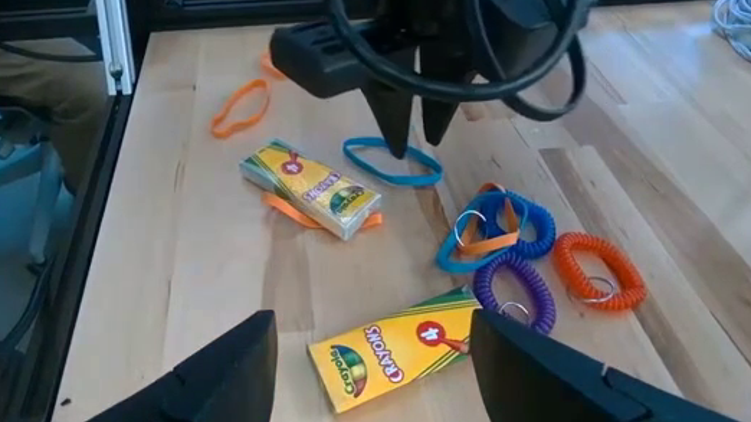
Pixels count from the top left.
Looking at the image, does the small yellow crayon box at (389, 353) sit to the right of the end effector?
yes
Looking at the image, does the purple coil at (535, 287) sit to the right of the end effector?
yes
In the gripper frame, how far must I translate up or down so I'm aligned with the small yellow crayon box at (389, 353)? Roughly is fine. Use a full sentence.
From the hand camera's perspective, the small yellow crayon box at (389, 353) is offset from the gripper centerline by 3 inches down.
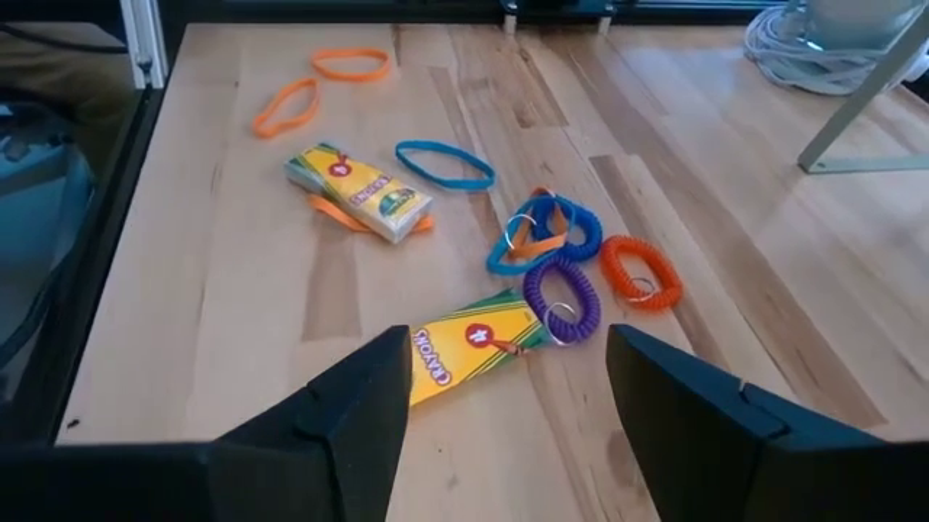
Looking at the image, does the small yellow crayon box at (472, 341) sit to the right of the end effector?
no
Looking at the image, does the purple coil at (569, 332) sit to the right of the end effector?
yes
In the gripper frame, how far must I translate up or down so I'm aligned with the small yellow crayon box at (472, 341)? Roughly is fine. Use a full sentence.
From the hand camera's perspective, the small yellow crayon box at (472, 341) is offset from the gripper centerline by 3 inches down.
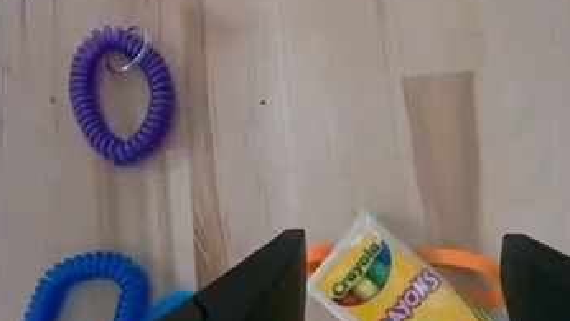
Looking at the image, does the purple coil at (111, 40) sit to the right of the end effector?
no
In the gripper frame, how far must I translate up or down so I'm aligned with the yellow crayon pack at (374, 282)? Roughly is fine. Use a full sentence.
From the hand camera's perspective, the yellow crayon pack at (374, 282) is offset from the gripper centerline by 2 inches down.
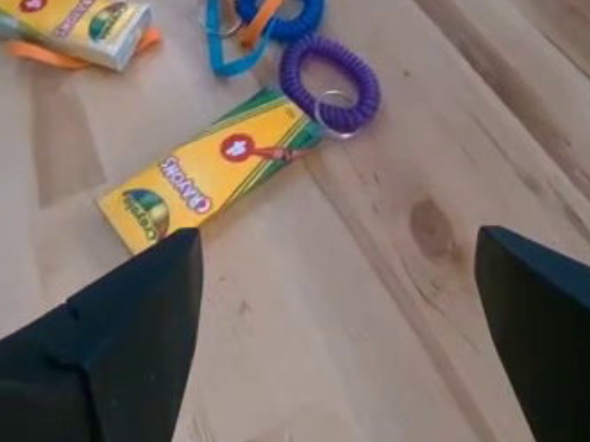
Looking at the image, does the yellow packet at (254, 140) sit to the right of the end effector?
no
